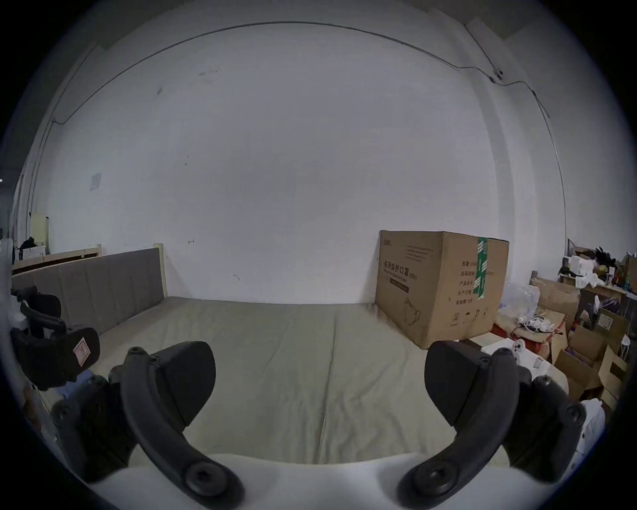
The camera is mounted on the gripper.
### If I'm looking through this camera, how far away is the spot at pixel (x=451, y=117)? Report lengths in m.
1.088 m

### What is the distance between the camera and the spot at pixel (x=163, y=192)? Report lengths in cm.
100.0 cm

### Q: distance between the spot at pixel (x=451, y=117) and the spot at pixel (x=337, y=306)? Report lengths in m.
1.862 m

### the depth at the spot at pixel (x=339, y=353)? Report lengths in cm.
66.0 cm

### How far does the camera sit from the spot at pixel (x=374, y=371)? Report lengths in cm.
54.8 cm

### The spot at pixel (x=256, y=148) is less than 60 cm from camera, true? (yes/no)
no

